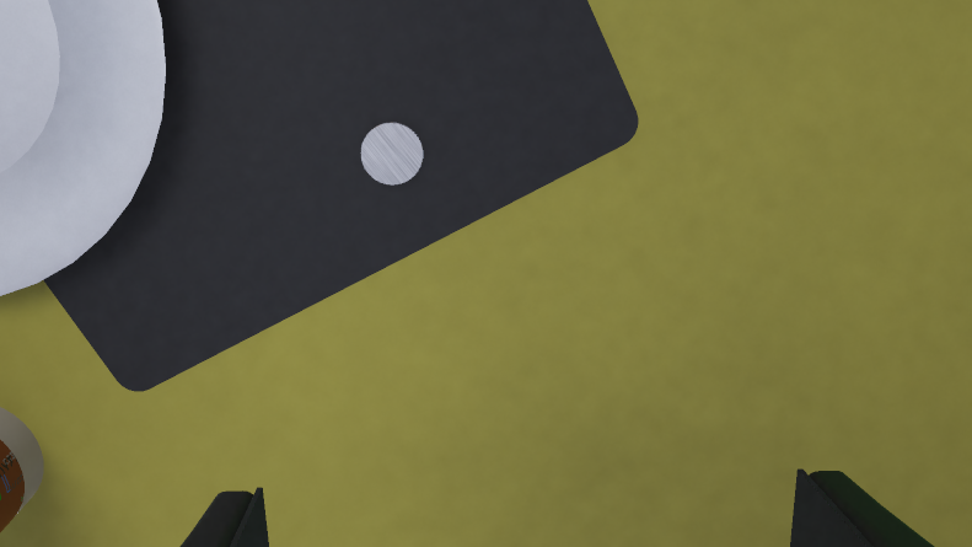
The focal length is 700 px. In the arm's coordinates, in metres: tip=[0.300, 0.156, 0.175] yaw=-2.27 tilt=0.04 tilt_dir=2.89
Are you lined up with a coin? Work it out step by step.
Coin: at (392, 154)
Going straight down, the gripper lands at: (470, 231)
Gap right in the picture: about -0.028 m
Gap up in the picture: about 0.032 m
Picture right, in the arm's axes = (cos(yaw), sin(yaw)) = (cos(-2.27), sin(-2.27)) = (-0.644, -0.765)
Picture up, in the arm's axes = (-sin(yaw), cos(yaw)) = (0.765, -0.644)
Move = gap right * picture right + gap up * picture up = -0.028 * (-0.644, -0.765) + 0.032 * (0.765, -0.644) = (0.043, 0.001) m
Target = tip + move = (0.300, 0.156) + (0.043, 0.001) = (0.343, 0.157) m
Distance to move = sqrt(0.043^2 + 0.001^2) = 0.043 m
Lined up (within 0.02 m)? 0.043 >= 0.02, so no
